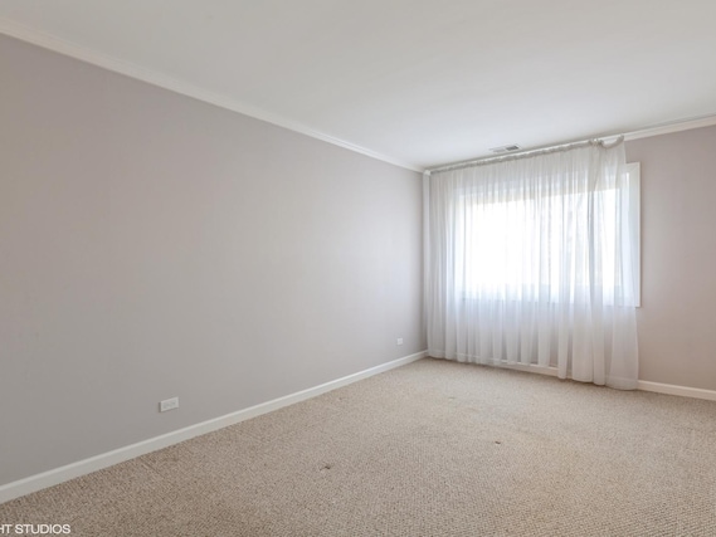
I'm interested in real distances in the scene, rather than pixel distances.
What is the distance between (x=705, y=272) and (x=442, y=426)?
293cm

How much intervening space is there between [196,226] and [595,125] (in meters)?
3.79

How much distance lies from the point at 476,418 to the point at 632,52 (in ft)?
9.52

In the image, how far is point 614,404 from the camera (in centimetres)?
378

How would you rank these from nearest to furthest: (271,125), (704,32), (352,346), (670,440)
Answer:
1. (704,32)
2. (670,440)
3. (271,125)
4. (352,346)

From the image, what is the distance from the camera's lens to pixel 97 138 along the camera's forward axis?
279 cm

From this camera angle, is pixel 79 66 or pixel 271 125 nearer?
pixel 79 66

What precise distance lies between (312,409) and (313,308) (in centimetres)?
97

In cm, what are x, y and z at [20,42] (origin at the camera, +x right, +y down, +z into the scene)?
(-195, -131, 249)

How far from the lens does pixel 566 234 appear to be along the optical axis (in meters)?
4.51

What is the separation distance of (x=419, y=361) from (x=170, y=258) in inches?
139

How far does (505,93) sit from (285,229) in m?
2.23

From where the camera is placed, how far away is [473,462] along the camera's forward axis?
2.72 m

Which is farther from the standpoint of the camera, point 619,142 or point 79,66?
point 619,142

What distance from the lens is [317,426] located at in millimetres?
3391

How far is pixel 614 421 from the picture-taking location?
336 cm

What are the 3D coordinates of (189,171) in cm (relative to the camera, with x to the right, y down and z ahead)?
(-129, -74, 325)

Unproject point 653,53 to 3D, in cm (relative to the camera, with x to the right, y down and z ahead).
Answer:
(191, -139, 263)

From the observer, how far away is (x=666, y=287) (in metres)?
4.04

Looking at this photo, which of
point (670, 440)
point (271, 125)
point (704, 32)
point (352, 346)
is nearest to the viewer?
point (704, 32)

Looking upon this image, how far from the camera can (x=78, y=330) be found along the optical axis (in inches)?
106

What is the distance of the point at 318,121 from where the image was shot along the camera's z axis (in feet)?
13.0

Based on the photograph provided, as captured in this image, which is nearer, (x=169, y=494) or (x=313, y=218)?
(x=169, y=494)
